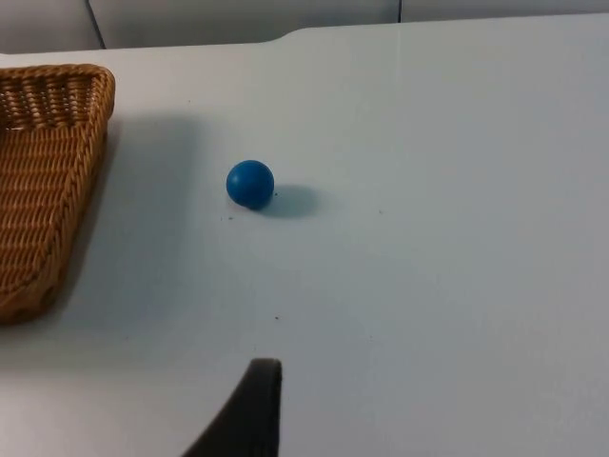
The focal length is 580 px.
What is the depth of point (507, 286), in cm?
46.0
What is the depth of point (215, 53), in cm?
71.8
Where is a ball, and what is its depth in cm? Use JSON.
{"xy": [249, 183], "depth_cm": 50.6}
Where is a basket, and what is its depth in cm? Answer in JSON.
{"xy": [42, 181], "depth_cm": 56.9}
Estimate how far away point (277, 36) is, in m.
0.786
